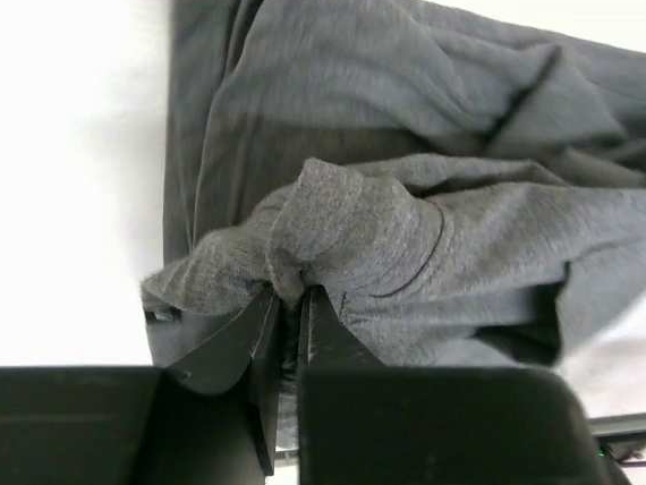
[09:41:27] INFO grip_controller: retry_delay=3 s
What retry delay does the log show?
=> 3 s
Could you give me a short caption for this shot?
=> A robot gripper pinches a fold of grey fabric on a white surface.
Work out how far the point seen at (433, 184) is from the camera's viewpoint.
=> roughly 17.8 cm
Is the spot at (196, 64) further away from the camera than the spot at (162, 477)? (Y/N)
=> Y
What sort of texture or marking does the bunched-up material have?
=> soft, finely flecked, with creases
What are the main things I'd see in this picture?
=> crumpled fabric, dark gripper jaws, pale surface
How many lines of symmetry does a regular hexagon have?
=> A regular hexagon has six lines of symmetry.
How far away from the viewer does the spot at (579, 210) sit?
=> roughly 17.7 cm
